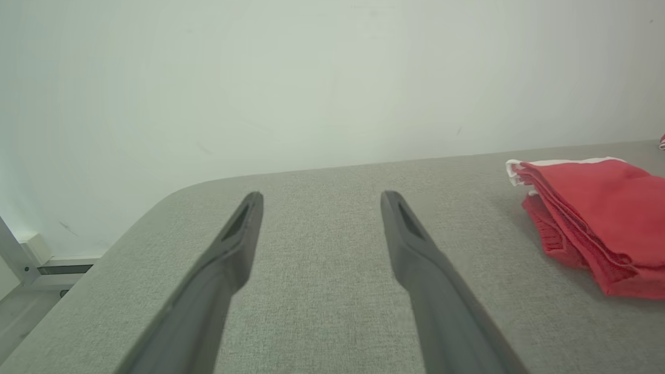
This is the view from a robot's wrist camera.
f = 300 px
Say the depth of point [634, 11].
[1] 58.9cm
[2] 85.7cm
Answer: [1] 58.9cm
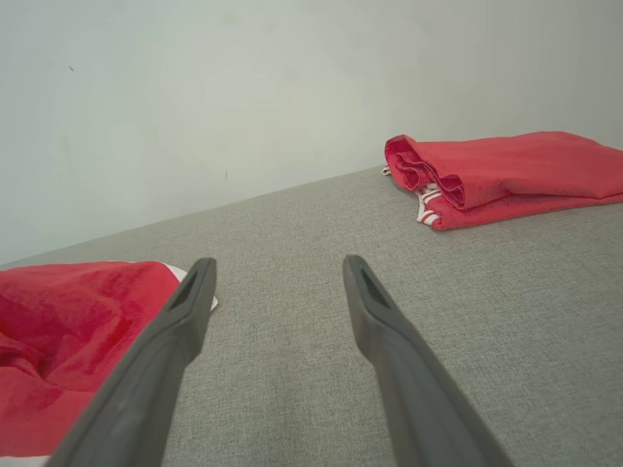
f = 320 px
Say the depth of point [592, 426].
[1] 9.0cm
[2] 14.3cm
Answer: [2] 14.3cm
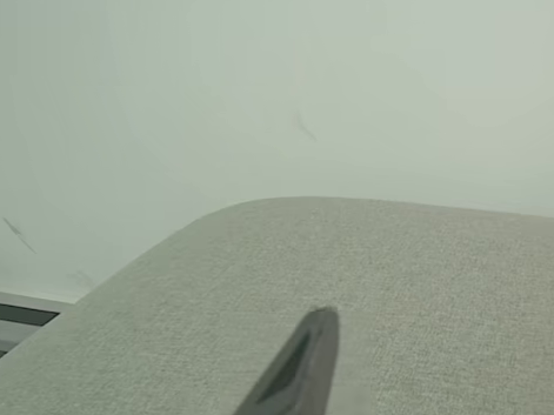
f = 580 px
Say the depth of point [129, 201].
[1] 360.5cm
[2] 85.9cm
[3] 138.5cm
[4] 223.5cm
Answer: [2] 85.9cm
